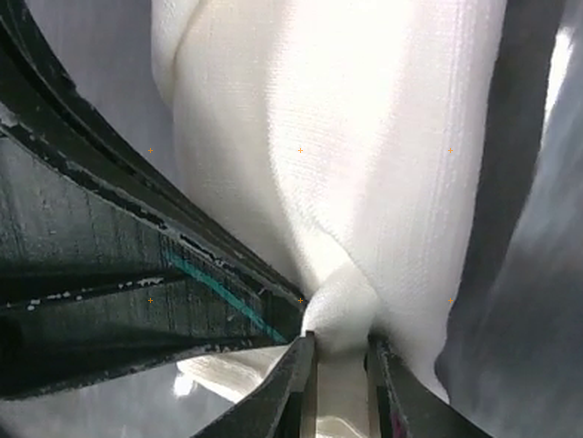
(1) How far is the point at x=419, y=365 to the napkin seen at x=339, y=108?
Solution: Approx. 2.5 inches
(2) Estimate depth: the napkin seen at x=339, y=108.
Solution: Approx. 5.3 inches
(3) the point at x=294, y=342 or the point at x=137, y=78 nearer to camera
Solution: The point at x=294, y=342
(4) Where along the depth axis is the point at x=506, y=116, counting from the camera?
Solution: Approx. 4.6 inches
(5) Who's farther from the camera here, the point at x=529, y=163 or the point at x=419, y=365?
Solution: The point at x=419, y=365
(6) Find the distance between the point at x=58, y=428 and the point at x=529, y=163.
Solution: Approx. 11.6 inches
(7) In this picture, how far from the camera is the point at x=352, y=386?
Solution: Approx. 5.7 inches
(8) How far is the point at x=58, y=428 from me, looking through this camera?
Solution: Approx. 12.5 inches
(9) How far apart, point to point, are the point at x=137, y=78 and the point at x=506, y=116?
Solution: Approx. 5.0 inches
